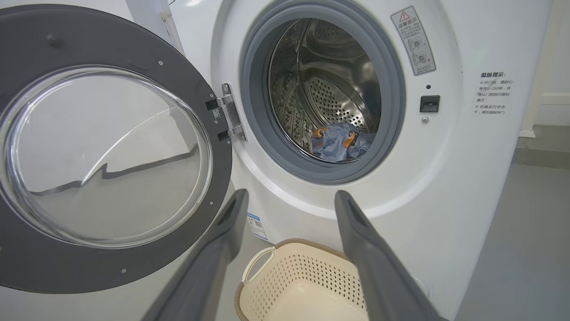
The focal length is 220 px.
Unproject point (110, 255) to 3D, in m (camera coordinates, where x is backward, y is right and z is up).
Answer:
(-0.380, -0.309, -0.168)

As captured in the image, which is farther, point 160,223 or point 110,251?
point 160,223

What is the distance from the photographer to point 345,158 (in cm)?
48.4

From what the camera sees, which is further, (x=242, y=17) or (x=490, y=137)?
(x=242, y=17)

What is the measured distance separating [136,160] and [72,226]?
14.5 centimetres

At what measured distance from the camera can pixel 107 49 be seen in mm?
348

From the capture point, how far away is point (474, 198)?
0.286m

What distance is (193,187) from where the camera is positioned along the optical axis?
19.44 inches

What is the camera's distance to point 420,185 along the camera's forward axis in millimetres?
329

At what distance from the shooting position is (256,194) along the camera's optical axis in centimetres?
60.3

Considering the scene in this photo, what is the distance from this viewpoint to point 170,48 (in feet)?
1.315

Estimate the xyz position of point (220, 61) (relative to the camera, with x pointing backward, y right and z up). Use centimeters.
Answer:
(-46.2, -13.6, 20.8)

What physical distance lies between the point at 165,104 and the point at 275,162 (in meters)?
0.258

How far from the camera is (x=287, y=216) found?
0.566m

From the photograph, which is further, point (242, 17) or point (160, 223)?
point (160, 223)

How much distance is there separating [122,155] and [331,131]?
427 mm

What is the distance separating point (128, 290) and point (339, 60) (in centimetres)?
94.0

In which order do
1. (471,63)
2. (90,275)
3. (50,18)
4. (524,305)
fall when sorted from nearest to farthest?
(471,63) < (50,18) < (90,275) < (524,305)

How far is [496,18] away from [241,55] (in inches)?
14.57

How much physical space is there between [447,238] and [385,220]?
9.2 cm

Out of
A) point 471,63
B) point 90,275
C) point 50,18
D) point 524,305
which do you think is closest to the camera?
point 471,63

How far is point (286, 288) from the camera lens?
21.65 inches

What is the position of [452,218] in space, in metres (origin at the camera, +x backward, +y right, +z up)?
(-0.316, 0.245, -0.085)
